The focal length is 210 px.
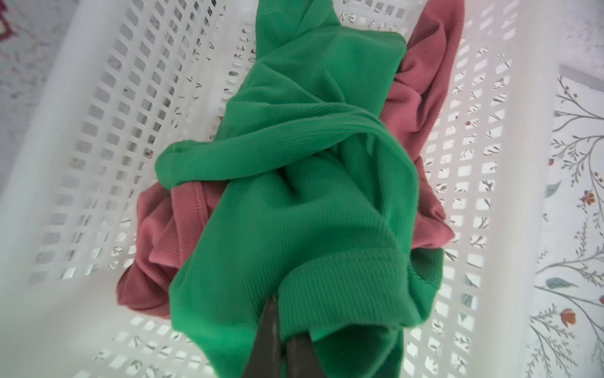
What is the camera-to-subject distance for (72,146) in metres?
0.121

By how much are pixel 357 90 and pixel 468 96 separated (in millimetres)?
69

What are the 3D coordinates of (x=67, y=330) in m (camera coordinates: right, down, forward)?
(-0.134, 0.081, 0.128)

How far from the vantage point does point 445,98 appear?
151mm

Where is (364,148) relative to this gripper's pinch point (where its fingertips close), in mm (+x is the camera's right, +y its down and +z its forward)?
(42, -70, 19)

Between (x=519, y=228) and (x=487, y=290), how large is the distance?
0.105 ft

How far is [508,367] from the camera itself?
93 mm

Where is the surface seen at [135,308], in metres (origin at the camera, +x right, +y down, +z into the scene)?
(-0.104, 0.077, 0.145)

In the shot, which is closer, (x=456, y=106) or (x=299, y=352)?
(x=299, y=352)

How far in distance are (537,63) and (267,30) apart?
0.573 feet

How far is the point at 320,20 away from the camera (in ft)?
0.560

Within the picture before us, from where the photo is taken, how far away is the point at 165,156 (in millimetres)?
146

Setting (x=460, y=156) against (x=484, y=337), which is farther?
(x=460, y=156)

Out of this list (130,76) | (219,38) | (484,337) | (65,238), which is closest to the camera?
(484,337)

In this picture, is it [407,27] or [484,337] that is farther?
[407,27]

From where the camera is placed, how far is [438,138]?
15.1 centimetres

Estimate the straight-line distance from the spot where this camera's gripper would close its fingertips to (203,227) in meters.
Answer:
0.070

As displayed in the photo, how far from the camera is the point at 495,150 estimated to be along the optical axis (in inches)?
4.52

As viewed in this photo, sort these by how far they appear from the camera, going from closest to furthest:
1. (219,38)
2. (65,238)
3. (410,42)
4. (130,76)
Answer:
(65,238)
(130,76)
(410,42)
(219,38)

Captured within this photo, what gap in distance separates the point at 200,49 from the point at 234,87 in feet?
0.144

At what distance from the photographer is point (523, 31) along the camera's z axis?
116 mm

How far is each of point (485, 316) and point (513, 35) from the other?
0.468ft

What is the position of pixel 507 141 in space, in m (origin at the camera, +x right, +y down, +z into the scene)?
(0.115, -0.022, 0.110)

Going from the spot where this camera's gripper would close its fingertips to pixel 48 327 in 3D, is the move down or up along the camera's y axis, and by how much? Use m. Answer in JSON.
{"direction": "down", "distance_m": 0.025}

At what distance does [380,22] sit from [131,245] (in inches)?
11.19

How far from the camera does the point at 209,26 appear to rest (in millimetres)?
205

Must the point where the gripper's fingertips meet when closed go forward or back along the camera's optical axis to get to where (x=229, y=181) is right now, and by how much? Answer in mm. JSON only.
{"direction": "forward", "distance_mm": 42}
